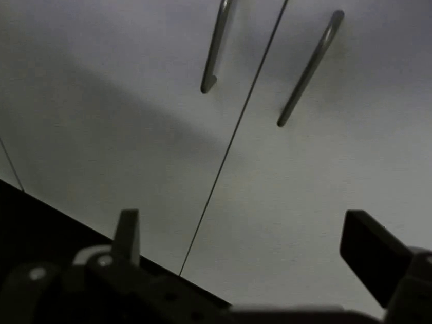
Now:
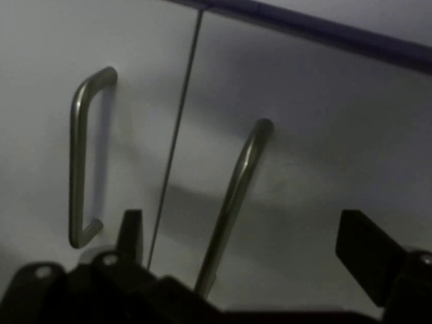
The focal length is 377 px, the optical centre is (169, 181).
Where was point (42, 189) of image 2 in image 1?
[174, 57]
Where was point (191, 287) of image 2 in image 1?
[274, 122]
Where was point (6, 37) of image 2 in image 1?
out of view
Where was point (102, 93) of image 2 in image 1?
out of view
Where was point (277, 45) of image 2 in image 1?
out of view
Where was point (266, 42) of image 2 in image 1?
out of view
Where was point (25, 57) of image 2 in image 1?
out of view
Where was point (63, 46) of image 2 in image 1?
out of view
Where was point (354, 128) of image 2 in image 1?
[396, 16]
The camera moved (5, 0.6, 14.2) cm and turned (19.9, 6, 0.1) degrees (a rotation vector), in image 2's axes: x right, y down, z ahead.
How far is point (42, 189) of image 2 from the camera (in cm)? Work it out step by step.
Match in image 1: (174, 57)
Lens distortion: small
Corrected for the turn = (174, 57) rotated by (-19.9, -6, -0.1) degrees = (135, 192)
Shift in x = 135 - 42 = 93 px
Pixels from centre = 135 - 169 = -34 px
Depth = (focal length · move right - pixels from centre · move ahead) / shift = (377 · 5 - (-34) · 14.2) / 93 = (1885 - (-482.8)) / 93 = 2367.8 / 93 = 25.5 cm
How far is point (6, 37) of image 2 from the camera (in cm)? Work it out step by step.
Match in image 1: out of view, so can't triangulate
Depth by eye ≈ 20.8 cm
